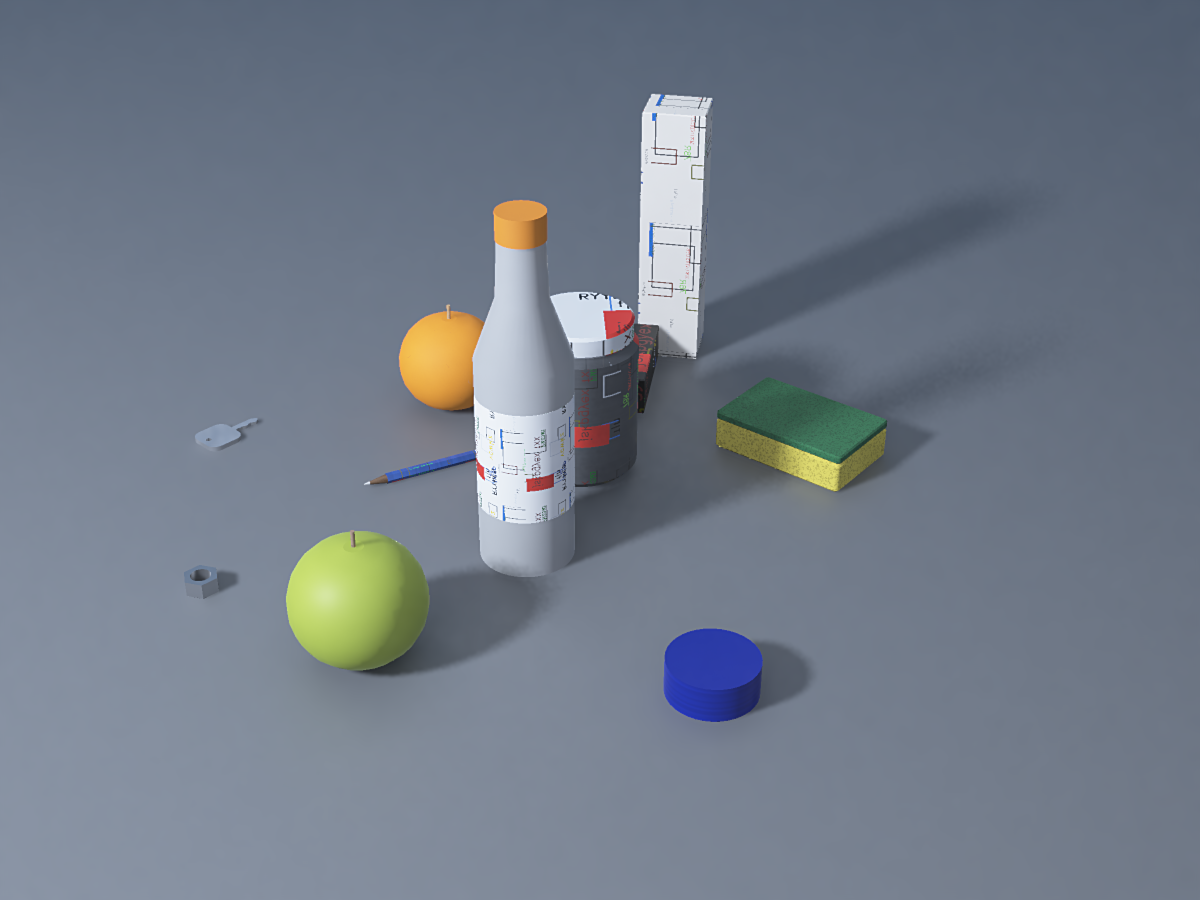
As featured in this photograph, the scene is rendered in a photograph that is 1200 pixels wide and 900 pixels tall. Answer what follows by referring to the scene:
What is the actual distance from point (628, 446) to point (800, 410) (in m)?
0.127

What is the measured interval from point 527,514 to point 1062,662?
0.325m

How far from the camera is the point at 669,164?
1.182 metres

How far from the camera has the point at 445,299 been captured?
1.347 metres

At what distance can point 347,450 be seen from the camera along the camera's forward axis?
114.3cm

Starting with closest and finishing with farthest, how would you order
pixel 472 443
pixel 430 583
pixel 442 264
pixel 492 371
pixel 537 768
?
1. pixel 537 768
2. pixel 492 371
3. pixel 430 583
4. pixel 472 443
5. pixel 442 264

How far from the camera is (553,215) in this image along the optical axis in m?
1.496

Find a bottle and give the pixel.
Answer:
(524,407)

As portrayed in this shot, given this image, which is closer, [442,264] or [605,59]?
[442,264]

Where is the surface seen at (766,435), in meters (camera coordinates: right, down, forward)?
(0.113, -0.010, 1.116)

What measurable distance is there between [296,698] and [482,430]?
0.622 ft

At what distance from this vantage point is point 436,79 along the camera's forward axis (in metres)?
1.817

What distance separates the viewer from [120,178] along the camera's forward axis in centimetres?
156.6

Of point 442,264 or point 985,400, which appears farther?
point 442,264

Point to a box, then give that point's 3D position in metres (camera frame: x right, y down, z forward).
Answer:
(674, 220), at (0.055, -0.168, 1.204)

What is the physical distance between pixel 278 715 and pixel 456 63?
112.5 centimetres

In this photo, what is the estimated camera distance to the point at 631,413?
42.97 inches

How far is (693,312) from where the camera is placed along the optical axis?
1.240 meters

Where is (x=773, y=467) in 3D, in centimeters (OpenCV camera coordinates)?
(11.9, 1.2, 112.6)
